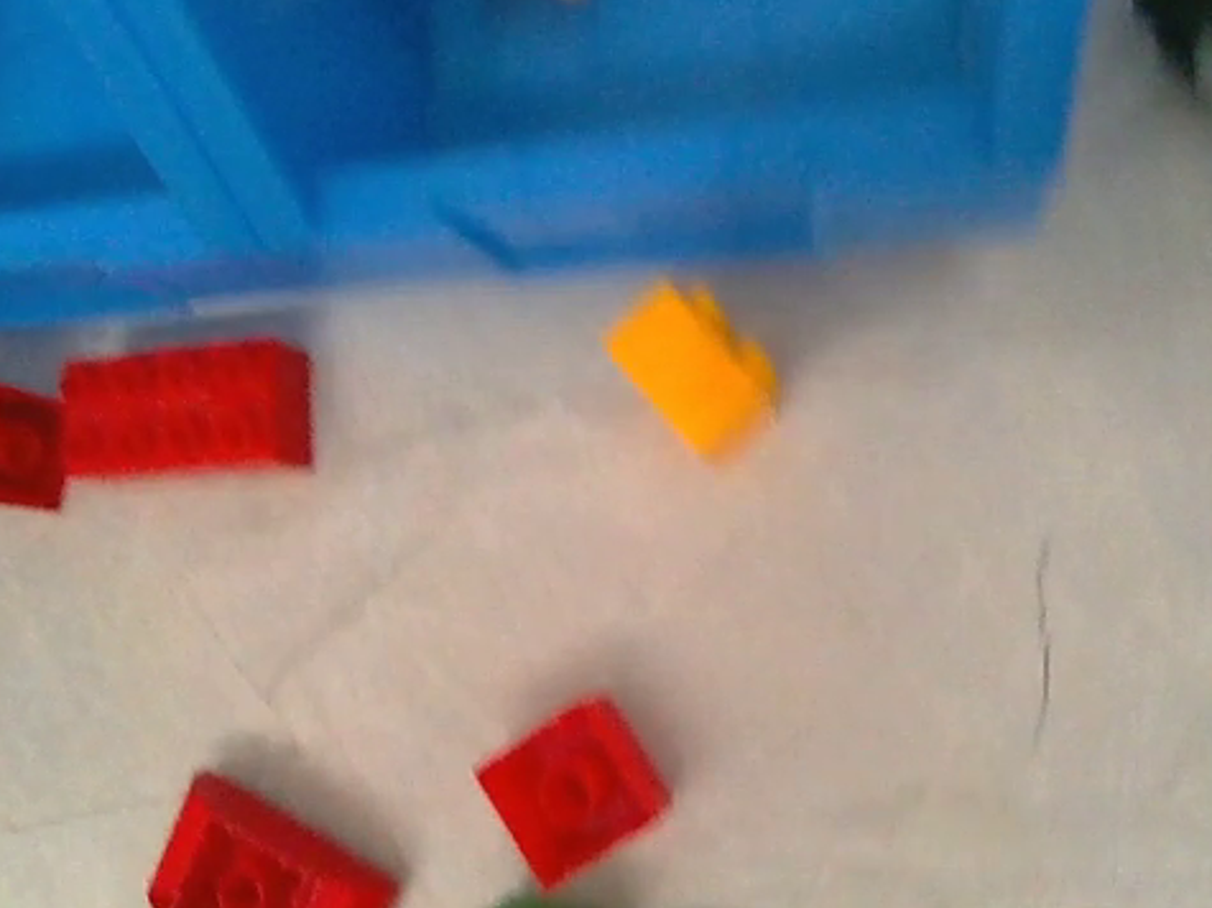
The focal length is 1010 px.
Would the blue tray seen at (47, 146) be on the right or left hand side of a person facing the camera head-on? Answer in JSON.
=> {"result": "right"}
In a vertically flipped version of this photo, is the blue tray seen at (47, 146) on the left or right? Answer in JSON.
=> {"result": "left"}
